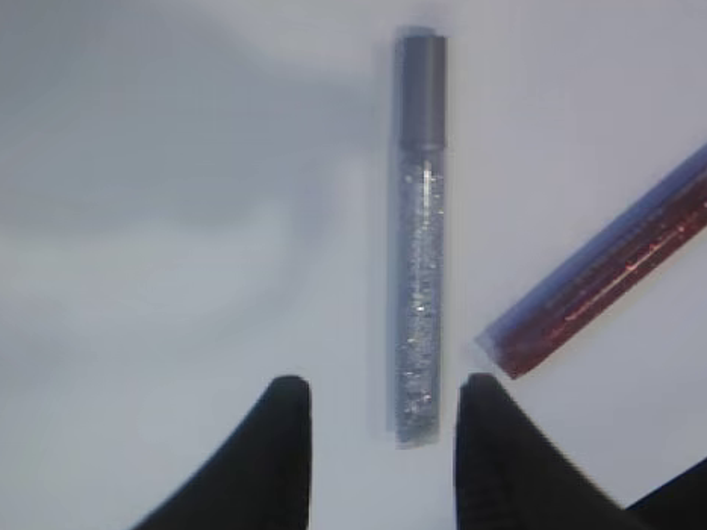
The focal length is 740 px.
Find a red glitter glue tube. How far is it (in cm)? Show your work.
Position in the image: (701, 188)
Endpoints: (647, 196), (685, 242)
Span in pixels = sqrt((685 - 647)^2 + (242 - 196)^2) = 60 px
Actual span ≈ 1.8 cm
Depth = focal length * actual span / span in pixels = 740 * 1.8 / 60 = 22.2 cm
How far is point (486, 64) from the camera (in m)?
0.216
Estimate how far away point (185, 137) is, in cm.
21.5
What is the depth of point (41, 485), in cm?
24.0
